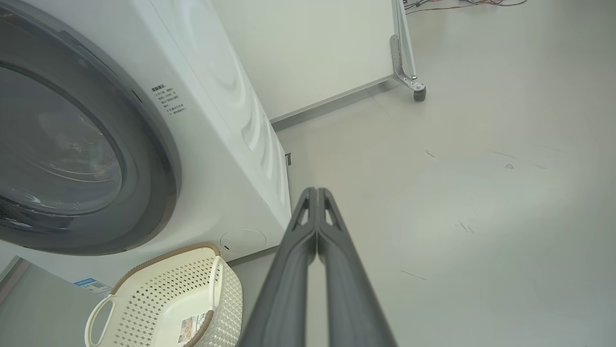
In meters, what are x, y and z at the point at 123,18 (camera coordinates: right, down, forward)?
(-0.216, -0.182, 0.270)

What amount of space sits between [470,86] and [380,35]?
0.389 meters

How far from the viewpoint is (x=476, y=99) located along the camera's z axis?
2.642ft

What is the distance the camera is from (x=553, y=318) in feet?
1.145

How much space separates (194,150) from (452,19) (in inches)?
71.52

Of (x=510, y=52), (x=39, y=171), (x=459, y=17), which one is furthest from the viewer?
(x=459, y=17)

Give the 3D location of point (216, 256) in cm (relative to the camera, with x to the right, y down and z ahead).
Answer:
(-17.8, 16.8, 47.2)

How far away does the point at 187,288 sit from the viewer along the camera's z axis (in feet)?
1.914

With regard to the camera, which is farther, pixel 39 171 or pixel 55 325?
pixel 55 325

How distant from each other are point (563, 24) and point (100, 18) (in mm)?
1688

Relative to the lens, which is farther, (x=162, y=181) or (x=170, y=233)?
(x=170, y=233)

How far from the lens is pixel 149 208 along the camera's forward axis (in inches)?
15.69

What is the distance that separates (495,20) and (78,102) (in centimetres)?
180.6

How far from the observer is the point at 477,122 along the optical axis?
725mm

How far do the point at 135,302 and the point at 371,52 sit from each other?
3.549 ft

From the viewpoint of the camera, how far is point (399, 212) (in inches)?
23.01

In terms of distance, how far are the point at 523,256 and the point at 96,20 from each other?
75.3cm

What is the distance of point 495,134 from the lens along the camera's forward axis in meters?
0.666

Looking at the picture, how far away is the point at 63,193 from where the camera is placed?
43.0cm

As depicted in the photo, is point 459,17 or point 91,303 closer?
point 91,303

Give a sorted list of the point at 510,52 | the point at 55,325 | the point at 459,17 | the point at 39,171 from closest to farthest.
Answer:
1. the point at 39,171
2. the point at 55,325
3. the point at 510,52
4. the point at 459,17

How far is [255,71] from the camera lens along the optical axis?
0.871m

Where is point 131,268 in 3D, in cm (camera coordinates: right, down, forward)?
(-41.3, 22.7, 55.2)
